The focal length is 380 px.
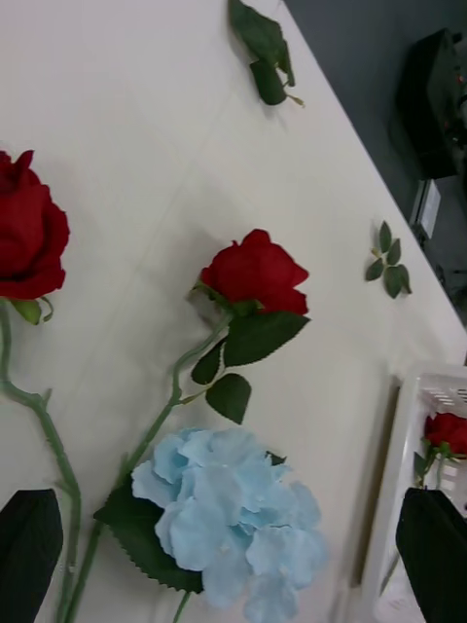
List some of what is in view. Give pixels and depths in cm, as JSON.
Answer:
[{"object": "blue flower", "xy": [221, 515], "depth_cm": 24.1}]

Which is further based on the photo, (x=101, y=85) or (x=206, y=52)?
(x=206, y=52)

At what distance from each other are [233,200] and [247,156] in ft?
0.158

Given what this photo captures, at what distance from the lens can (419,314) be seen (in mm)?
667

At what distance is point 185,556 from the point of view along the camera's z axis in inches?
8.82

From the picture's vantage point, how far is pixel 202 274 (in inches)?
12.38

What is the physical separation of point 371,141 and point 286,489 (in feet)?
7.384

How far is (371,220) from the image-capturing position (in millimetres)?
533

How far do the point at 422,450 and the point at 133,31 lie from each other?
2.303ft

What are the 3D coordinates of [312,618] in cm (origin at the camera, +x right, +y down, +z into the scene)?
(9.8, 36.9, 45.2)

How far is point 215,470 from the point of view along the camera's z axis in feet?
0.818

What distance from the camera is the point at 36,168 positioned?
233 mm

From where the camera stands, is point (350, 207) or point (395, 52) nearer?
point (350, 207)

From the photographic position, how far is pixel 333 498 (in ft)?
1.570

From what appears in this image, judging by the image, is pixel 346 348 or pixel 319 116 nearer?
pixel 319 116

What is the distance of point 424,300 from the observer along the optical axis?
68.1cm

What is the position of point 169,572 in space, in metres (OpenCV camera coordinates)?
(-0.036, 0.154, 0.222)

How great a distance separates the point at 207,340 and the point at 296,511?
14.7 cm
